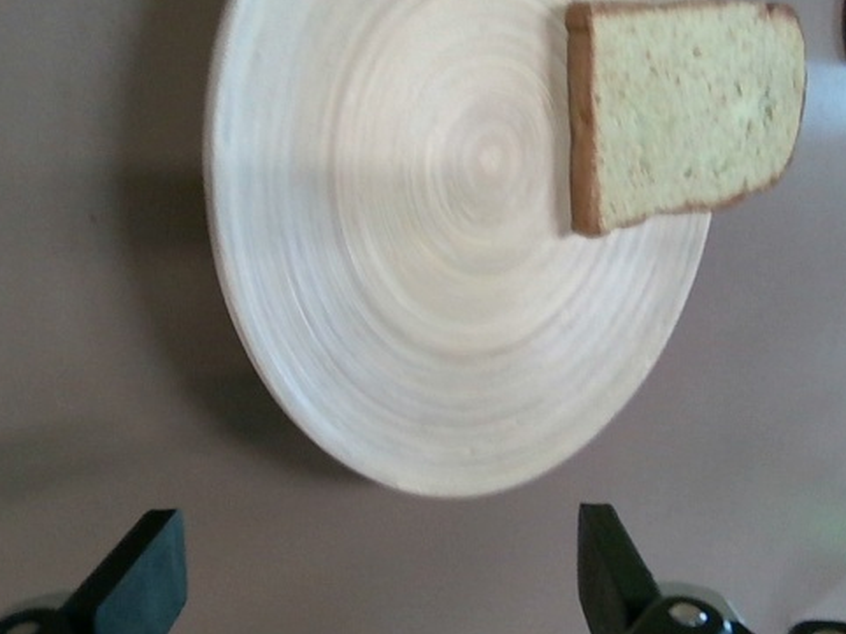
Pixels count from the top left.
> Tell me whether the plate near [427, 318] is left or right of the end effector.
Right
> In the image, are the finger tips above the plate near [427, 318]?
No
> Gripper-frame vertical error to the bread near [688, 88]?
Up by 13.5cm
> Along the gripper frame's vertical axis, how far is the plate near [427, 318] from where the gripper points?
Up by 2.4cm
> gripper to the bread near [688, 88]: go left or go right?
Right
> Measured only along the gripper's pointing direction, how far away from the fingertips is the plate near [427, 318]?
Roughly 14.9cm
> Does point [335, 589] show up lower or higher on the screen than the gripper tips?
Lower
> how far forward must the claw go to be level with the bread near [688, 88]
Roughly 19.5cm
